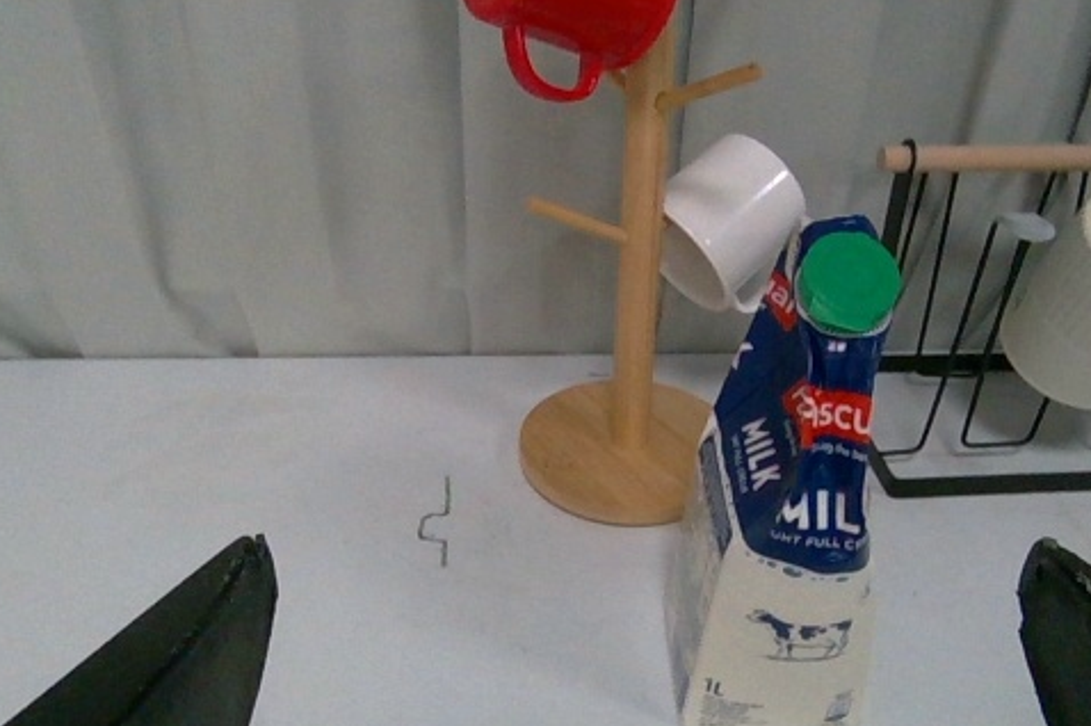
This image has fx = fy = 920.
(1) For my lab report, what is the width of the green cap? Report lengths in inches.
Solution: It's about 1.1 in across.
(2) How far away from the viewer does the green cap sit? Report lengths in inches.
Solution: 10.7 in from the camera.
